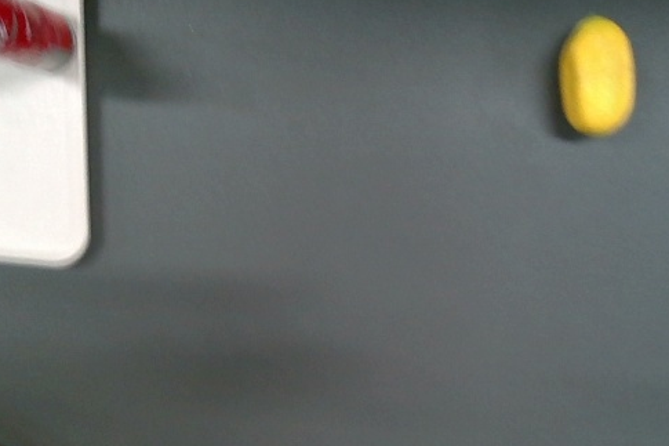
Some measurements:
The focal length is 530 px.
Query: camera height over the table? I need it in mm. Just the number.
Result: 468
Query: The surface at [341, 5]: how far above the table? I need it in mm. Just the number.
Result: 0
